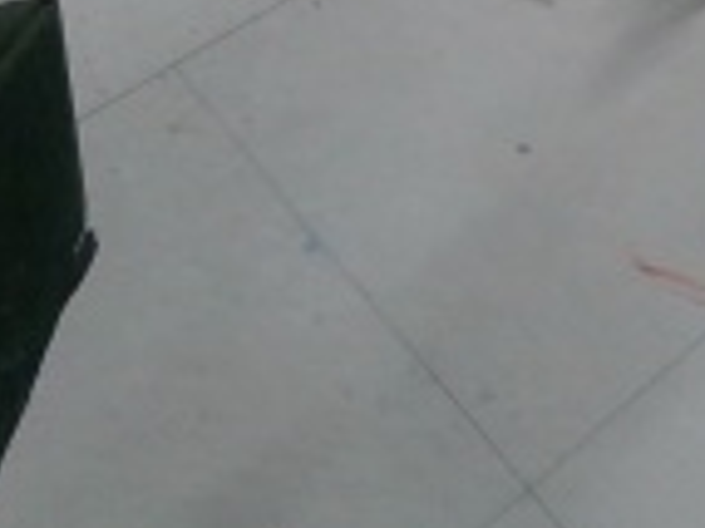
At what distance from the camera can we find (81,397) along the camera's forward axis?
0.163 m

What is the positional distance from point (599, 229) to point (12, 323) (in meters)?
0.106

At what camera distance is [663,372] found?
16.4 cm

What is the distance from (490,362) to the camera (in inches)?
6.50

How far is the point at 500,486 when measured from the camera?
157 mm

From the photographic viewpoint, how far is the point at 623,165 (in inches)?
7.05

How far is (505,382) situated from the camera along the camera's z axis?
16.4cm

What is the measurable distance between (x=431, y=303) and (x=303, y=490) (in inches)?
1.37

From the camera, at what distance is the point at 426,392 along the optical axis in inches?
6.42

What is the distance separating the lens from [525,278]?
17.1 cm

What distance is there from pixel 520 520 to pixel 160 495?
5.1cm

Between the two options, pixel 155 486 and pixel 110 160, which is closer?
pixel 155 486

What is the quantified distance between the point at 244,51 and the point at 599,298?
7.5 centimetres

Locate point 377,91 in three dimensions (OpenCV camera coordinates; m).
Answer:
(0.004, -0.030, 0.186)

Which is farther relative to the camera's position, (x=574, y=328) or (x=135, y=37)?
(x=135, y=37)

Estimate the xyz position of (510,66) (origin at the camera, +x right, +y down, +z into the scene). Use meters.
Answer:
(0.028, -0.035, 0.188)

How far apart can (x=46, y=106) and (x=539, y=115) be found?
0.339ft

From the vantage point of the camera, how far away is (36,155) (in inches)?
3.92

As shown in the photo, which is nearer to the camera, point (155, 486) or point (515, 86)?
point (155, 486)

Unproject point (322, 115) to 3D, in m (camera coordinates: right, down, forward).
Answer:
(-0.005, -0.026, 0.184)
